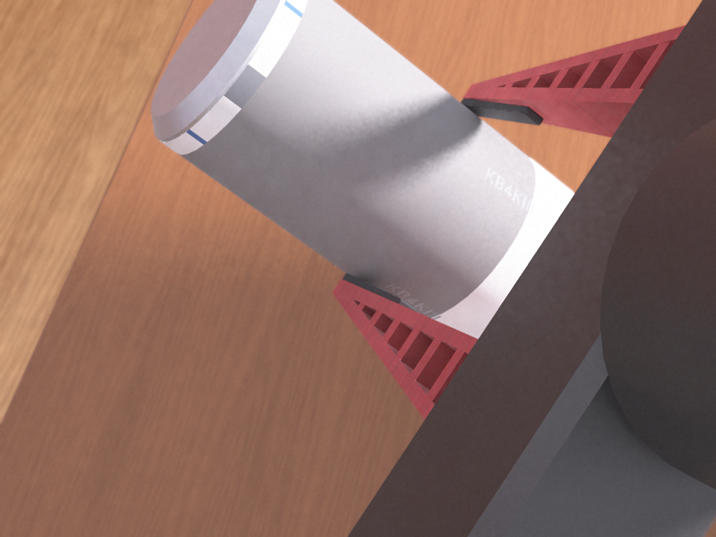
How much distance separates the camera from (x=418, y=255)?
36.3 cm

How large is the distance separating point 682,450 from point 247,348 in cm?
53.9

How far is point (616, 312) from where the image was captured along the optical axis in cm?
22.6

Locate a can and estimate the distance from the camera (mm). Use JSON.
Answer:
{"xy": [356, 154], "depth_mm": 349}

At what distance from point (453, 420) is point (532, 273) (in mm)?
31

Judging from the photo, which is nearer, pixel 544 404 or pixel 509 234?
pixel 544 404

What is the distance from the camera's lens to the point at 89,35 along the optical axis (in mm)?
2184

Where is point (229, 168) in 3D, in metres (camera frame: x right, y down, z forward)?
(-0.031, -0.024, 0.352)

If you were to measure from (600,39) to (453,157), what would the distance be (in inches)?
22.41

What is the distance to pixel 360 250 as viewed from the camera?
364mm

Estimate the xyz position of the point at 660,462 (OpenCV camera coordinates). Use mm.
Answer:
(50, 32, 243)

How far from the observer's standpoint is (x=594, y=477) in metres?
0.239

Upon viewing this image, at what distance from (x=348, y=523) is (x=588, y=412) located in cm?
46.4

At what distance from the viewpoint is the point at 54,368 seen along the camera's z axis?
741 millimetres

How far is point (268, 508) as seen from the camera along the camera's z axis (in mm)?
692

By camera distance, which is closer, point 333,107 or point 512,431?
point 512,431

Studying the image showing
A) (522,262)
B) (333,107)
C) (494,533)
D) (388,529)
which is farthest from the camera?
(522,262)

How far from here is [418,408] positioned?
296 millimetres
